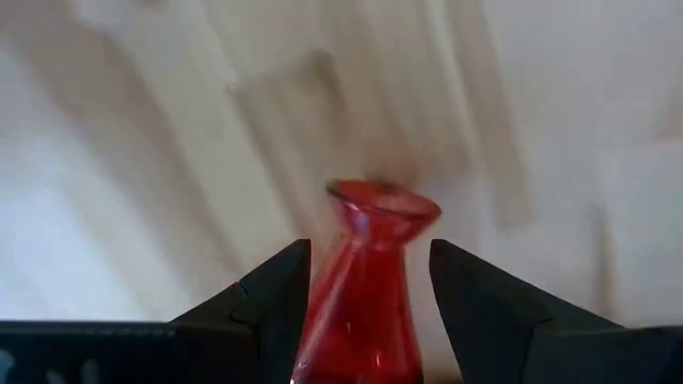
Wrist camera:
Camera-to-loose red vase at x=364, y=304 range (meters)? About 0.117m
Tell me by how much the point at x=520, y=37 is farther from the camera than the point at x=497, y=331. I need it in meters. About 0.058m
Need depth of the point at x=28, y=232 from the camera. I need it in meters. About 0.180m
